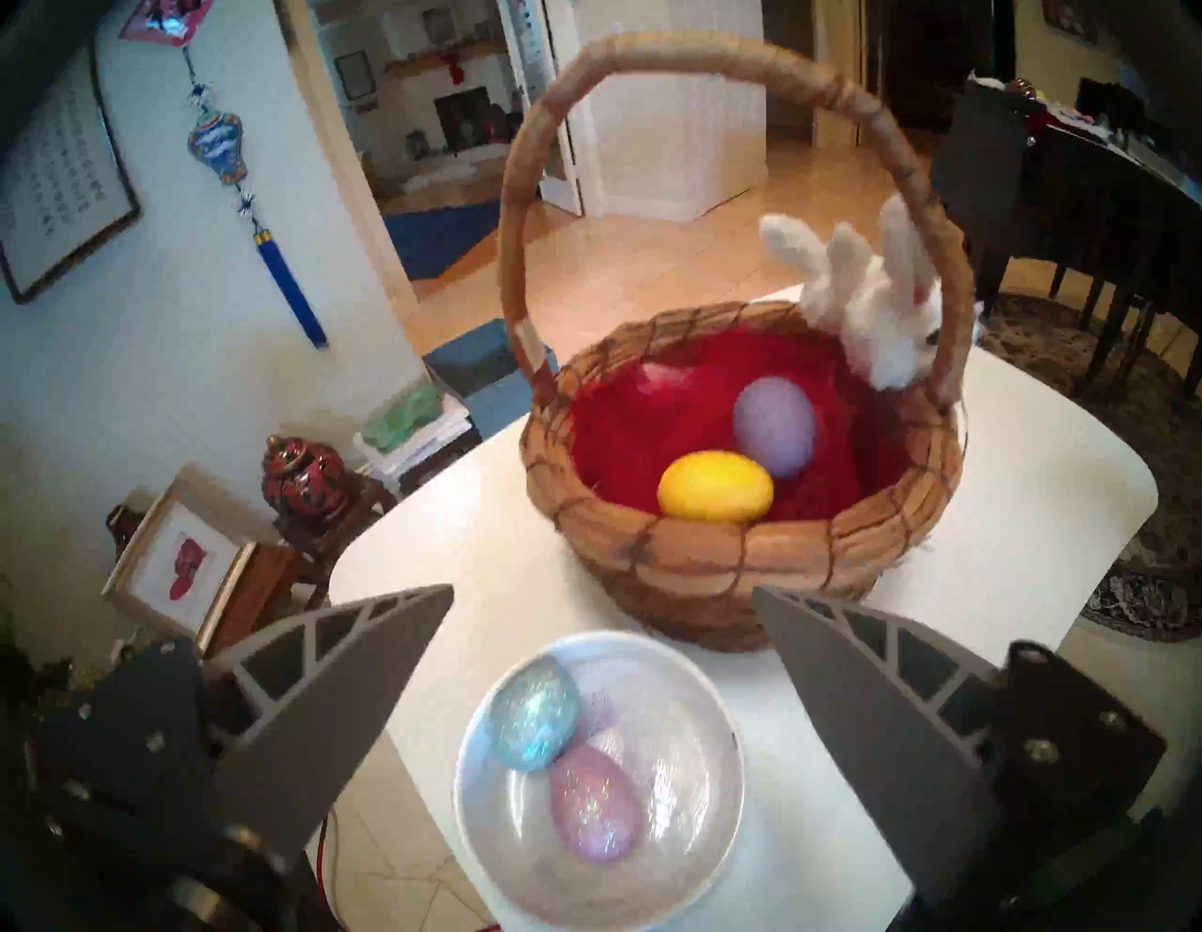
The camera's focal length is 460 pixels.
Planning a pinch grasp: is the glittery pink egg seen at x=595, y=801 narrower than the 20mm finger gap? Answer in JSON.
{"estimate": false}
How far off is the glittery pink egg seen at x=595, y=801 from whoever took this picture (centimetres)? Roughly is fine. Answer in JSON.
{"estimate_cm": 19}
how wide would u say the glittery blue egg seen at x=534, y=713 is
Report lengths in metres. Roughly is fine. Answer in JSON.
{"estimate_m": 0.05}
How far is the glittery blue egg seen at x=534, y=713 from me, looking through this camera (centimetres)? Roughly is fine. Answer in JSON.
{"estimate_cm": 21}
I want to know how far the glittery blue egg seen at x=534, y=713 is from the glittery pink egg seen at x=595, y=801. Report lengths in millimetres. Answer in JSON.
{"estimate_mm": 48}
